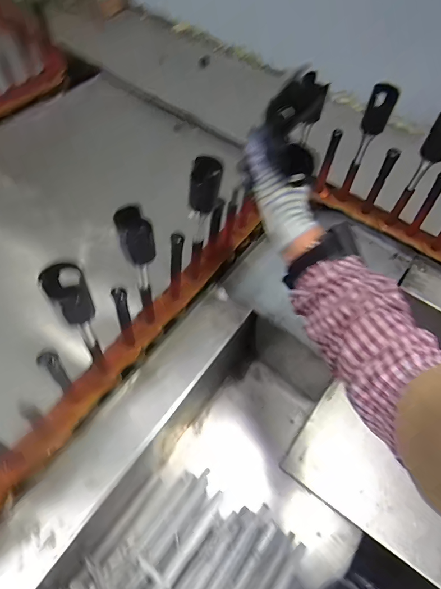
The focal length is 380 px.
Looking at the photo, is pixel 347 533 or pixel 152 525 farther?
pixel 347 533

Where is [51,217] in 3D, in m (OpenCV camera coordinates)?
(-0.320, -0.146, 0.721)

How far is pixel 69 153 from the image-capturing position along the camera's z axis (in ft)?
3.02

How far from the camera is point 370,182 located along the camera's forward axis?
2.321ft

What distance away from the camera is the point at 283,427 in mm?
739

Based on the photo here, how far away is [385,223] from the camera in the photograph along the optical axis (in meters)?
0.73

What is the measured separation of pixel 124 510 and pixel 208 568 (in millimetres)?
188

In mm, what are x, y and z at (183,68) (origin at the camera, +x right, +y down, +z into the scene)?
(-103, -635, 1067)

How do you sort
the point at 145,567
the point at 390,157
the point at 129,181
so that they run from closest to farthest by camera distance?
the point at 145,567 → the point at 390,157 → the point at 129,181

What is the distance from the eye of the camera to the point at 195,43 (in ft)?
3.36

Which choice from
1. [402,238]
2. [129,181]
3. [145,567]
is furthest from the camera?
[129,181]

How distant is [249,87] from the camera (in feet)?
3.09

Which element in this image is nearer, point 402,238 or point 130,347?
point 130,347

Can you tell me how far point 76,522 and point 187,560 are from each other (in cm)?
17.8

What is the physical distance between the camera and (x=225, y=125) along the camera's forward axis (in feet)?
3.44

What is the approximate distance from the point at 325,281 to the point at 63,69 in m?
0.92

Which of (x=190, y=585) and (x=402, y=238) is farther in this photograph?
(x=402, y=238)

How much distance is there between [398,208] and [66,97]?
81.0 centimetres

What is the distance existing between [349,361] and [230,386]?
398mm

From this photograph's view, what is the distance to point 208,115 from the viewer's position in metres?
1.08

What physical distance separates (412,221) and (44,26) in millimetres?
905

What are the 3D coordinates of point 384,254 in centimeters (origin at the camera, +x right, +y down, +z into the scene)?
(31.1, -7.5, 71.9)

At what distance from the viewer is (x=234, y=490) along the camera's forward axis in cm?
67.2
